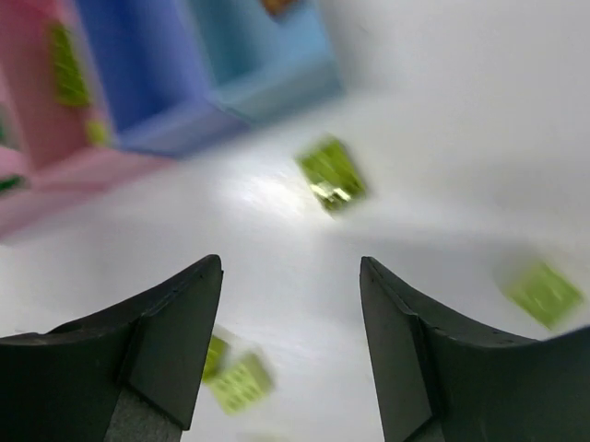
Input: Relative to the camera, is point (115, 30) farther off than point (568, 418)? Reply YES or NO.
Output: YES.
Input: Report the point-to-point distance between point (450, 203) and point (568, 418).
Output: 229 mm.
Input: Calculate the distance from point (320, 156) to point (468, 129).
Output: 103 mm.
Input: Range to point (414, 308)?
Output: 90 mm.
